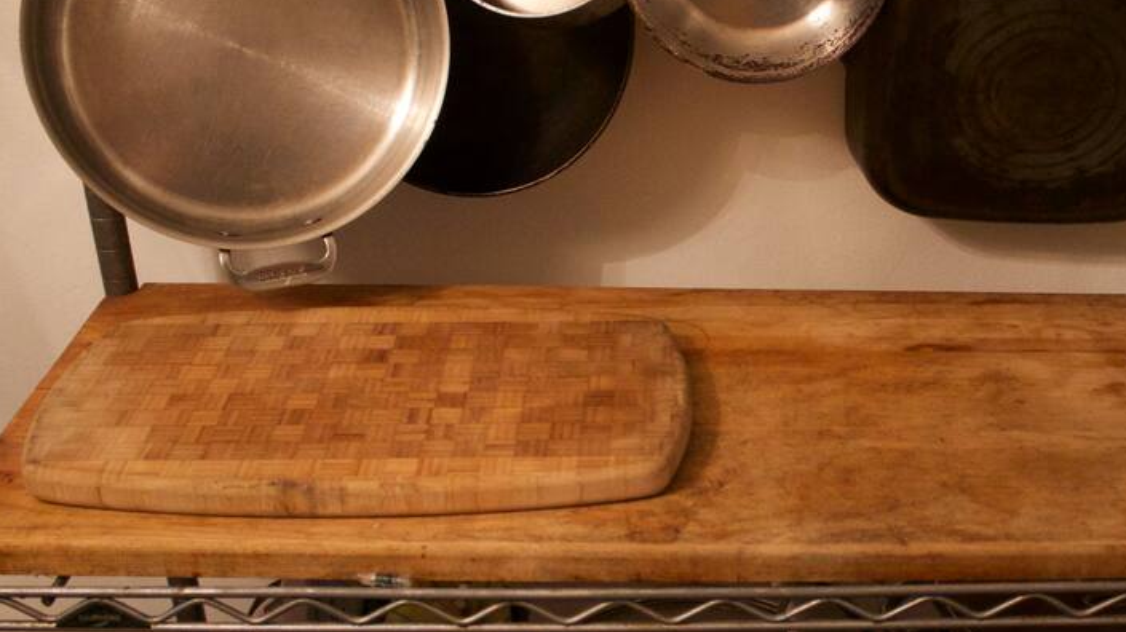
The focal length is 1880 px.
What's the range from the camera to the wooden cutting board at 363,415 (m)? 1.32 m
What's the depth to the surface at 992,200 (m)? 1.54 m
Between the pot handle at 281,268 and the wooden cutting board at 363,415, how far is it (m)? 0.22 m
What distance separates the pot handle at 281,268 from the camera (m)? 1.48 m
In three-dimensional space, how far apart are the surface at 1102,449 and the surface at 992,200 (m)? 0.27 m
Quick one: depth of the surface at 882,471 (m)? 1.33 m
